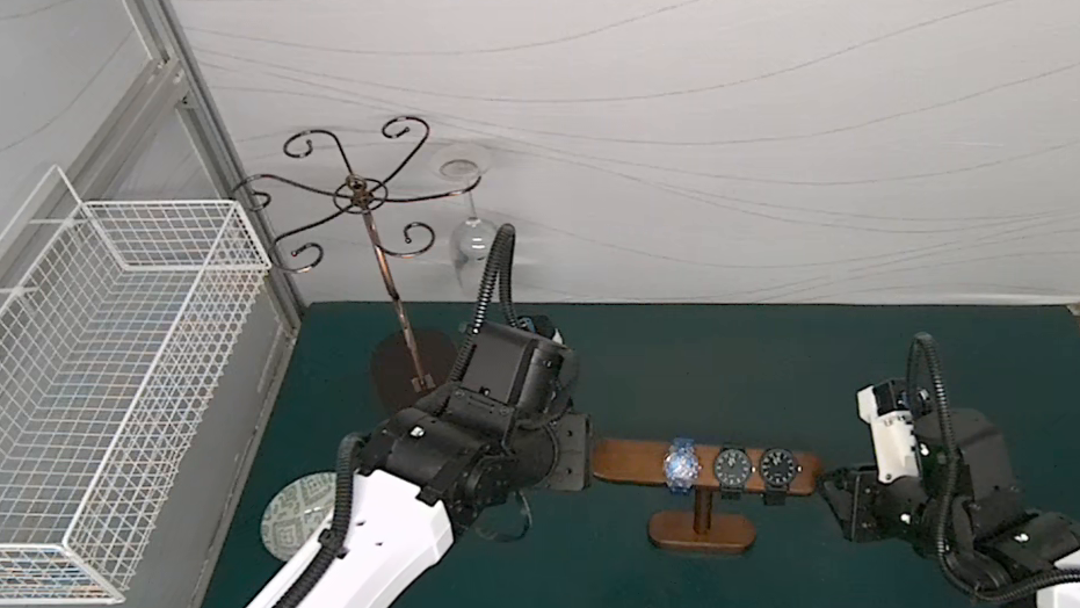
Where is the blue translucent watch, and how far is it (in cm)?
(681, 467), 87.1 cm
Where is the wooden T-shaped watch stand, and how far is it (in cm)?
(615, 460), 88.8 cm
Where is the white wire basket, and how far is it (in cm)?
(42, 431), 70.2 cm
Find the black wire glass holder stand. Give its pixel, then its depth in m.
(418, 370), 1.113 m
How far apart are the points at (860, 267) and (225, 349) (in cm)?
81.8
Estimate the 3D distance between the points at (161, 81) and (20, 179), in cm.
23.2
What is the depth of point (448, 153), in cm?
92.6
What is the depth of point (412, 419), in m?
0.562
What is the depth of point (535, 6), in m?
0.912
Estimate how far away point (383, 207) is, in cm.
89.9
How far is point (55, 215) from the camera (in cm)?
75.8
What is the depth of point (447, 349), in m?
1.171
